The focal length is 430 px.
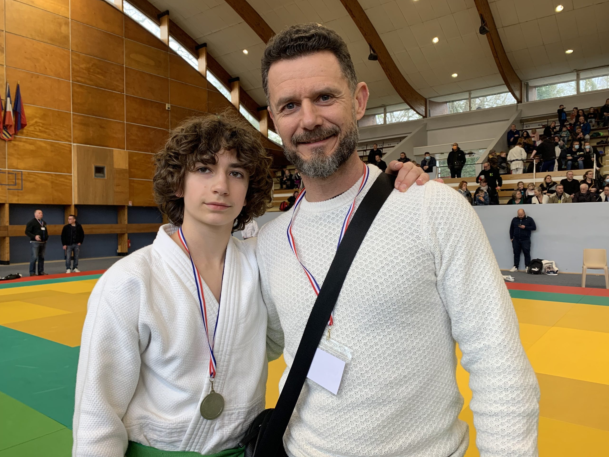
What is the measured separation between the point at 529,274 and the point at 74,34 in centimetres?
1716

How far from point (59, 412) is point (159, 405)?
2306 millimetres

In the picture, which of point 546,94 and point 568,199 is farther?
point 546,94

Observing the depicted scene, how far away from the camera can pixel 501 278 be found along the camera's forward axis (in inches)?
53.1

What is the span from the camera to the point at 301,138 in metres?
1.56

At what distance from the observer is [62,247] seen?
52.8 feet

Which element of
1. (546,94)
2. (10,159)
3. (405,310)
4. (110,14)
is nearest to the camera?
(405,310)

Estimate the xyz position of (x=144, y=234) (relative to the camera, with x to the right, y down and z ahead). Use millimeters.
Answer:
(-6952, 249, 18658)

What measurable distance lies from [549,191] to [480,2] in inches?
291

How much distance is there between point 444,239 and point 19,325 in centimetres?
631

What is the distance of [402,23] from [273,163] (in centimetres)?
1108

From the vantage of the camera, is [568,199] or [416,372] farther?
[568,199]

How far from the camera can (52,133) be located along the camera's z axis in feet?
49.7

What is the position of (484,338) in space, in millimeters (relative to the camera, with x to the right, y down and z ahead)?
(542, 330, 1292)

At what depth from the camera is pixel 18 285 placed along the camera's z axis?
922 centimetres

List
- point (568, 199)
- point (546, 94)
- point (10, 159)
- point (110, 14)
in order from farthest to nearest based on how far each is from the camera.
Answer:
1. point (546, 94)
2. point (110, 14)
3. point (10, 159)
4. point (568, 199)

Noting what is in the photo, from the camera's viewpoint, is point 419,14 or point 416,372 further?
point 419,14

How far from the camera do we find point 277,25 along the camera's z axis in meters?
18.0

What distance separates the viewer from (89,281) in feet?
31.8

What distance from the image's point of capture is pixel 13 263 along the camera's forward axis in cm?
1468

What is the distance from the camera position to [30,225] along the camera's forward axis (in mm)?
11181

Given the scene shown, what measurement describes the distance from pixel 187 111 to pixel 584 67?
18.2 m

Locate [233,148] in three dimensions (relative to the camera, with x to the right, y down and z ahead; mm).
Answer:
(-299, -335, 1802)
